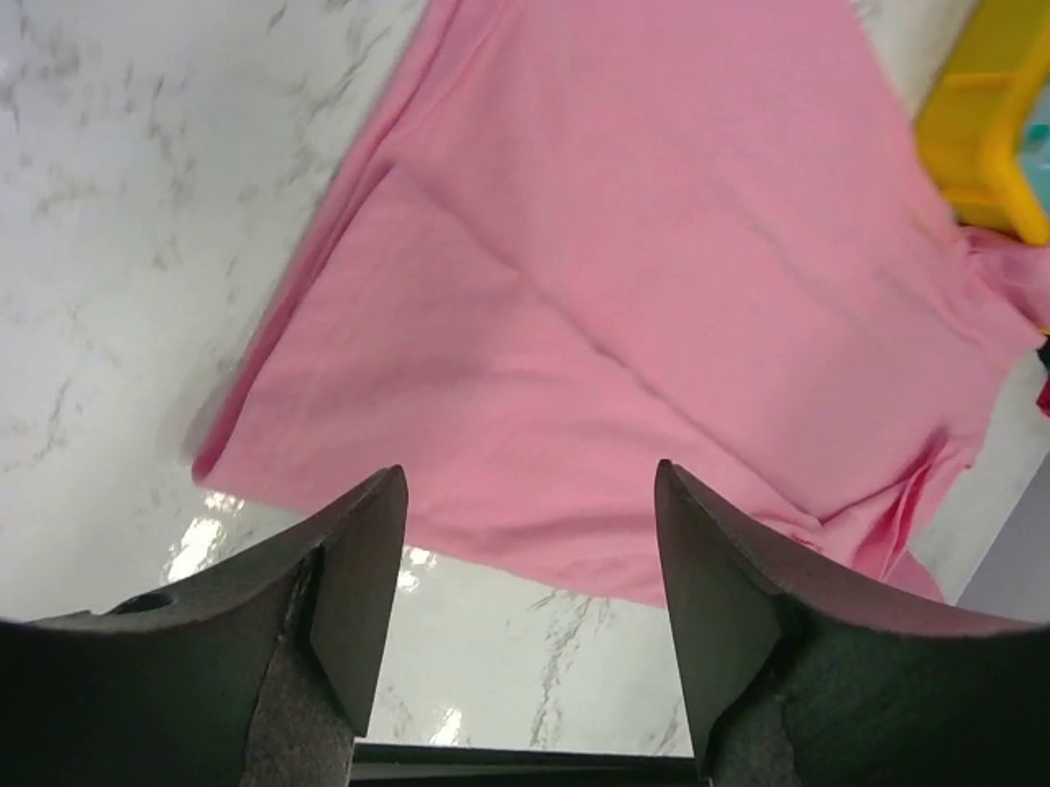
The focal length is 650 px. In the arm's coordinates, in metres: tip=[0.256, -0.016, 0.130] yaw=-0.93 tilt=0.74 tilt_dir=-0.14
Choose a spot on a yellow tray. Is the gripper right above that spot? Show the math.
Yellow tray: at (975, 113)
Going straight down, the gripper lands at: (356, 345)
Gap right in the image ≈ 0.349 m
Gap up in the image ≈ 0.085 m
Image right, in the arm's axes = (cos(yaw), sin(yaw)) = (cos(-0.93), sin(-0.93)) = (0.598, -0.802)
Image up, in the arm's axes = (-sin(yaw), cos(yaw)) = (0.802, 0.598)
Move = gap right · image right + gap up · image up = 0.349 · (0.598, -0.802) + 0.085 · (0.802, 0.598) = (0.277, -0.229) m
New position = tip + move = (0.256, -0.016) + (0.277, -0.229) = (0.533, -0.245) m
Length of the move = √(0.277² + (-0.229)²) = 0.359 m
Lined up (within 0.02 m)? 0.359 ≥ 0.02, so no
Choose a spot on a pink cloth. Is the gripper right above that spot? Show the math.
Pink cloth: at (620, 236)
Going straight down, the gripper lands at: (356, 345)
Gap right in the image ≈ 0.127 m
Gap up in the image ≈ 0.030 m
Image right, in the arm's axes = (cos(yaw), sin(yaw)) = (cos(-0.93), sin(-0.93)) = (0.598, -0.802)
Image up, in the arm's axes = (-sin(yaw), cos(yaw)) = (0.802, 0.598)
Move = gap right · image right + gap up · image up = 0.127 · (0.598, -0.802) + 0.030 · (0.802, 0.598) = (0.100, -0.084) m
New position = tip + move = (0.256, -0.016) + (0.100, -0.084) = (0.356, -0.100) m
Length of the move = √(0.100² + (-0.084)²) = 0.131 m
Lined up (within 0.02 m)? 0.131 ≥ 0.02, so no
